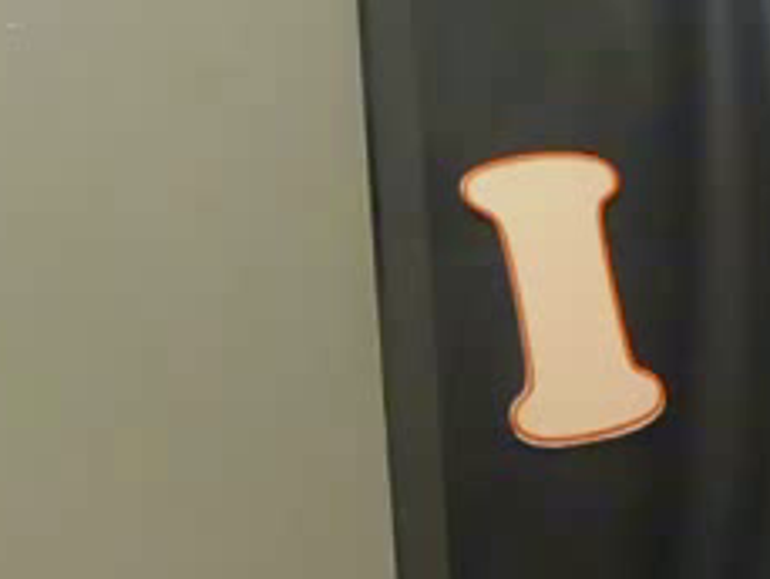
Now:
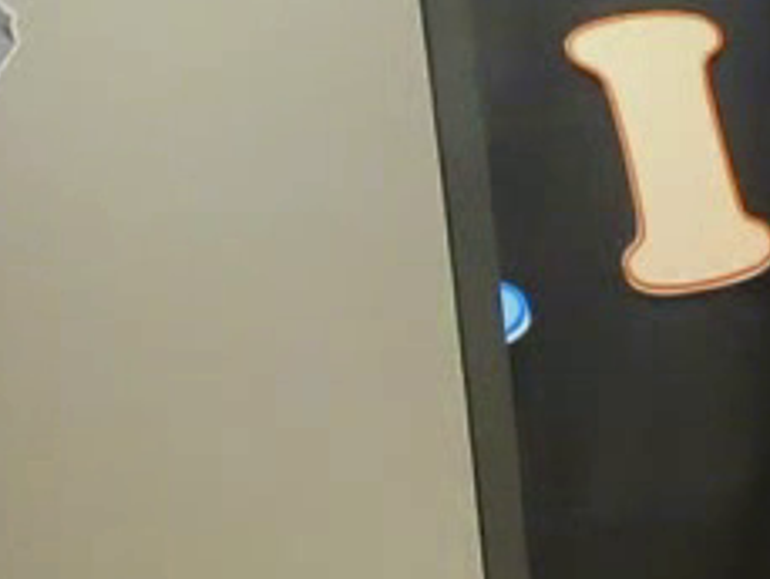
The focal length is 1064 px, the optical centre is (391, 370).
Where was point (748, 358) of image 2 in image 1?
[632, 505]
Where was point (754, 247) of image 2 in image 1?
[642, 399]
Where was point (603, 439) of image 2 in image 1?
[494, 578]
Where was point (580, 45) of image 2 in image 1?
[476, 186]
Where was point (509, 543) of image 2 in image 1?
out of view
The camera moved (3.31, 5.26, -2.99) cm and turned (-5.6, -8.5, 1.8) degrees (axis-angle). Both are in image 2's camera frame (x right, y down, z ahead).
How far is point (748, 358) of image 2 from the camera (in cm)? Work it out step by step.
Same point in image 1: (632, 505)
Lens distortion: too large to triangulate
Estimated depth ≈ 100.4 cm
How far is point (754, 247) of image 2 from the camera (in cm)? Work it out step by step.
Same point in image 1: (642, 399)
Lens distortion: too large to triangulate
Estimated depth ≈ 100.0 cm
